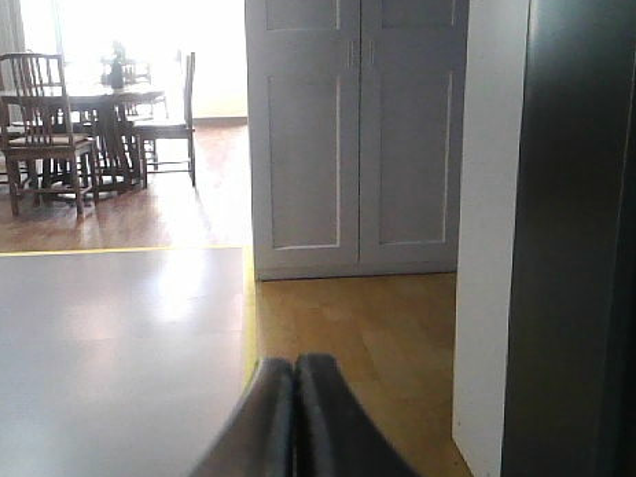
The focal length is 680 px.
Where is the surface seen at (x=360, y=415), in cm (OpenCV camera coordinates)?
(0.6, 2.5, 9.5)

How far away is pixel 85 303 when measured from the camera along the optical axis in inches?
112.36

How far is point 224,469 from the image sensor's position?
81mm

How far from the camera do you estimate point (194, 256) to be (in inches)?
136.14

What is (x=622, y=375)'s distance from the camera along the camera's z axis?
0.351 meters

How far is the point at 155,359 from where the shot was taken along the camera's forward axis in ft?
7.609

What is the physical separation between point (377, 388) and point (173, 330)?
2.827ft

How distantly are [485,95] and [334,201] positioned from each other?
1651 millimetres

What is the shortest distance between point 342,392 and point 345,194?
9.698ft

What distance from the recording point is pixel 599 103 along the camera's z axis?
36.3 centimetres

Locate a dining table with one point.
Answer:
(74, 98)

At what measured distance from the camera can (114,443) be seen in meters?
1.835

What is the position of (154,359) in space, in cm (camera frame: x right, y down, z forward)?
(-56.1, 41.6, 231.9)

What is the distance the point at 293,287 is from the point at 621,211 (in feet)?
8.764

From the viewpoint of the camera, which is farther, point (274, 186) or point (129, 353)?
point (274, 186)

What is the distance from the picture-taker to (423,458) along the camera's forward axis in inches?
69.02

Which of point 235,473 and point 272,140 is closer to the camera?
point 235,473
